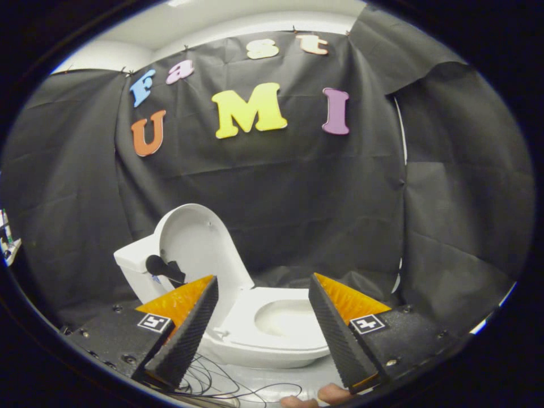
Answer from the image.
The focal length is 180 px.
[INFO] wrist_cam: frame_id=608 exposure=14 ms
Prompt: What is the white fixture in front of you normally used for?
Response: It is a toilet, normally used for disposing of human waste.

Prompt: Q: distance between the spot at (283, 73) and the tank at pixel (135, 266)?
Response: approximately 1.077 meters

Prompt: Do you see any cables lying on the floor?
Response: Yes, there are thin dark cables on the floor.

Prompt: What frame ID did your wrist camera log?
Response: Frame ID 608.

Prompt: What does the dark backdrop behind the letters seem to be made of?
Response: It seems to be made of black fabric or a similar sheet material.

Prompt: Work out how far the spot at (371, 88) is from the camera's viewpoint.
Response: approximately 0.644 meters

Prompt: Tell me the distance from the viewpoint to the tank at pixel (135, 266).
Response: approximately 0.265 meters

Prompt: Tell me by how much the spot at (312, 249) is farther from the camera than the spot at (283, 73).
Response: approximately 0.282 meters

